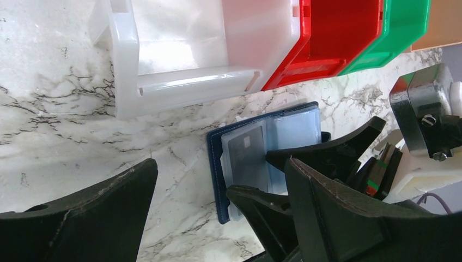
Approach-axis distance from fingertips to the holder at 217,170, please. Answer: 0.042 metres
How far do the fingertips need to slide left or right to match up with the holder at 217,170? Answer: left: 0.009 metres
